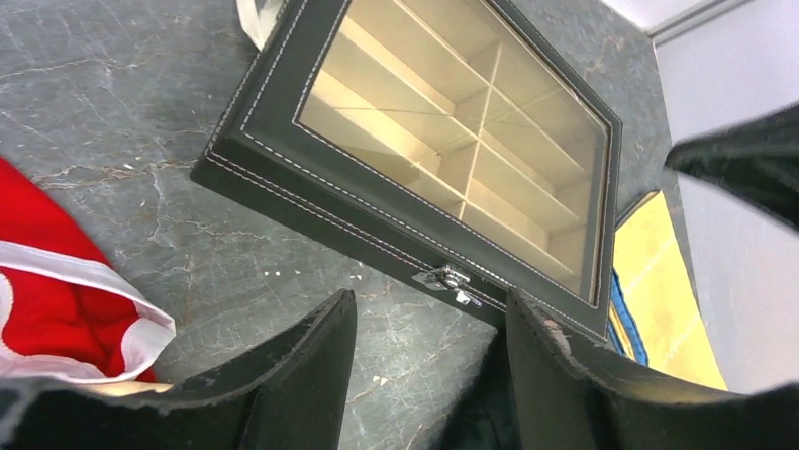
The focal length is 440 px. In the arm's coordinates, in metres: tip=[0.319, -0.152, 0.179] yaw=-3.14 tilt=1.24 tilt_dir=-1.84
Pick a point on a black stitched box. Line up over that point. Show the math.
Black stitched box: at (303, 172)
Spot straight below the gripper: (268, 329)
Offset right in the picture ≈ -0.016 m (measured in the arm's xy plane; from this camera angle, the point appears right of the landing spot)
Offset up in the picture ≈ 0.073 m
Picture right, in the arm's axes = (cos(yaw), sin(yaw)) = (cos(-3.14), sin(-3.14)) = (-1.000, -0.002)
Picture up, in the arm's axes = (-sin(yaw), cos(yaw)) = (0.002, -1.000)
Move = offset right × picture right + offset up × picture up = -0.016 × (-1.000, -0.002) + 0.073 × (0.002, -1.000) = (0.016, -0.073) m
New position = tip + move = (0.319, -0.152) + (0.016, -0.073) = (0.335, -0.225) m
Length of the move = √(0.016² + (-0.073)²) = 0.075 m
Lined up before the move (within 0.02 m)? 0.075 ≥ 0.02, so no
